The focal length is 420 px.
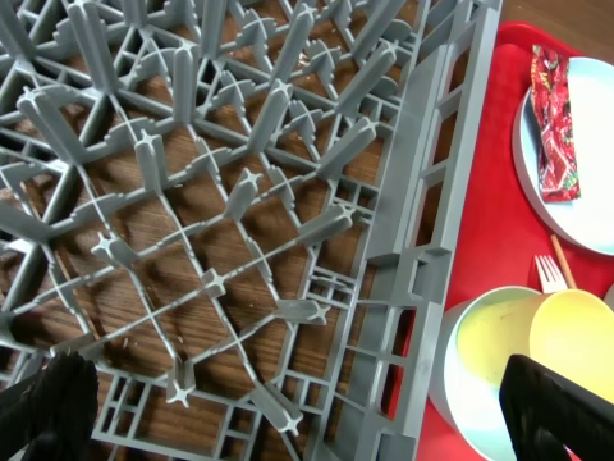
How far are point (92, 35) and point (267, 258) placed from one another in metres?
0.156

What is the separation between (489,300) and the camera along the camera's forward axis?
0.960 ft

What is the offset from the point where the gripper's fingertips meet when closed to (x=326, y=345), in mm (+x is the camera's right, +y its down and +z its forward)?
(17, 47, 198)

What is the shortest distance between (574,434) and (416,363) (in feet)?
0.447

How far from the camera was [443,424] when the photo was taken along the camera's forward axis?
1.001 feet

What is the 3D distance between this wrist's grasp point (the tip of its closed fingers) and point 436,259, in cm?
15.6

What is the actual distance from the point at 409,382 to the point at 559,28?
1.333 ft

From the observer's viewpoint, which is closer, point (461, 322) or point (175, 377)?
point (175, 377)

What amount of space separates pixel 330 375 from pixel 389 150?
17.1 centimetres

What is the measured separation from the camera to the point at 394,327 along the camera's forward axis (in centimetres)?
24.1

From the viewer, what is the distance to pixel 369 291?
301mm

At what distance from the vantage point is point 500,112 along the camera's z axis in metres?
0.375

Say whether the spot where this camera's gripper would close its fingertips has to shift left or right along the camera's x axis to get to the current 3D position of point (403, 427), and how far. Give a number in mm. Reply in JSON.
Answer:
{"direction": "right", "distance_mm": 49}

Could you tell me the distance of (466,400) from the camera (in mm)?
315

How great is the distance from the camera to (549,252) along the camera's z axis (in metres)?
0.364

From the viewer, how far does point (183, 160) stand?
28.6cm

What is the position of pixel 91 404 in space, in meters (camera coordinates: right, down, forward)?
(-0.049, 0.039, 0.093)

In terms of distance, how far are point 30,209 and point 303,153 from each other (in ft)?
0.590

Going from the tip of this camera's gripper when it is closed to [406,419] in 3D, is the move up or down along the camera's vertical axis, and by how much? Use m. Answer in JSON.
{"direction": "down", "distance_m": 0.056}

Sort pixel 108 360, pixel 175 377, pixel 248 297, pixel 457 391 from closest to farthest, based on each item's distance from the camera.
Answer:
pixel 175 377, pixel 108 360, pixel 248 297, pixel 457 391

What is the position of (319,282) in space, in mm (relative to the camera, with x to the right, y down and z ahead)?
(8, 36, 289)

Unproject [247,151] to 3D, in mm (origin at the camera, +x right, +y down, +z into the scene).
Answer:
(-42, -55, 289)

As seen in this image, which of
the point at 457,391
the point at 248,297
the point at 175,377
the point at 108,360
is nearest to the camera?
the point at 175,377

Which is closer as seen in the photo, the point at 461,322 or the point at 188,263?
the point at 188,263

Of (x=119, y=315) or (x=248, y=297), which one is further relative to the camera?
(x=248, y=297)

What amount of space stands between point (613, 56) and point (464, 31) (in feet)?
0.875

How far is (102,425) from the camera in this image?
23.8 cm
